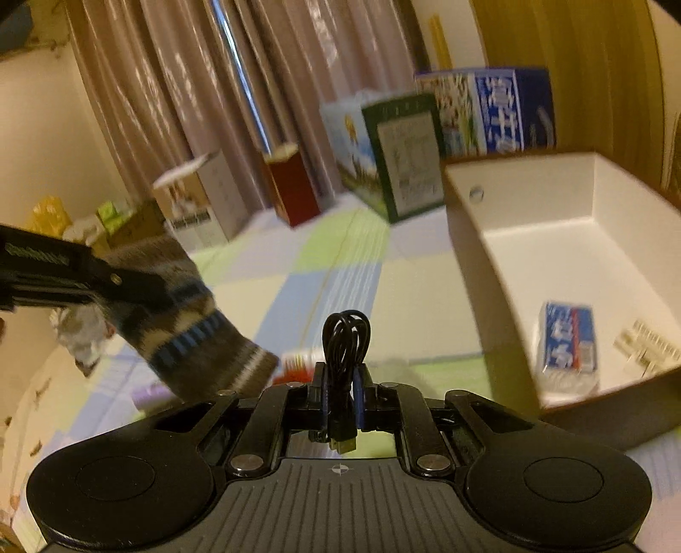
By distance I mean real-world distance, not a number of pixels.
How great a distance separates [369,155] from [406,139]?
2.44 inches

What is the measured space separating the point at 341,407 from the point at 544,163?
41.0 cm

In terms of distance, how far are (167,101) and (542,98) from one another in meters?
1.638

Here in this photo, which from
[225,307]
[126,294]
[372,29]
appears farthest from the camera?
[372,29]

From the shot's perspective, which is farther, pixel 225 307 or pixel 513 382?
pixel 225 307

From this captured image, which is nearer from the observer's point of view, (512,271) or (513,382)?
(513,382)

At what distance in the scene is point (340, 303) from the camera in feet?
1.301

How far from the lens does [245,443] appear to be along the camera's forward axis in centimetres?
6.3

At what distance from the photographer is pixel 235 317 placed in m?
0.441

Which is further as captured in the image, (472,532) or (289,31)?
(289,31)

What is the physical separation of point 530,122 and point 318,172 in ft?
4.006

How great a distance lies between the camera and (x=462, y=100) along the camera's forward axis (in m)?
0.448

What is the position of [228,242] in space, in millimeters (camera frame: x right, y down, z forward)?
(-241, -114, 660)

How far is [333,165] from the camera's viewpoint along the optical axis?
1.410 metres

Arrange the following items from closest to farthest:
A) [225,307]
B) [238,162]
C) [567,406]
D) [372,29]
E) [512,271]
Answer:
[567,406] → [512,271] → [225,307] → [372,29] → [238,162]

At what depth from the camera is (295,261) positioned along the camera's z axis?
0.510 metres

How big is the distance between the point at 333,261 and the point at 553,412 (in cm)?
39.6

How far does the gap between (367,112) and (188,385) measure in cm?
40.6

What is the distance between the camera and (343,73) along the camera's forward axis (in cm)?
110.8

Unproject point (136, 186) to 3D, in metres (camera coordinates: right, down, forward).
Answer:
(-1.258, -0.677, 1.610)

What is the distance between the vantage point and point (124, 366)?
42.6cm

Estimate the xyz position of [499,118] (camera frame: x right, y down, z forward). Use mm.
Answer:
(249, -275, 395)

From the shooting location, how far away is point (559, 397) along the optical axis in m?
0.208
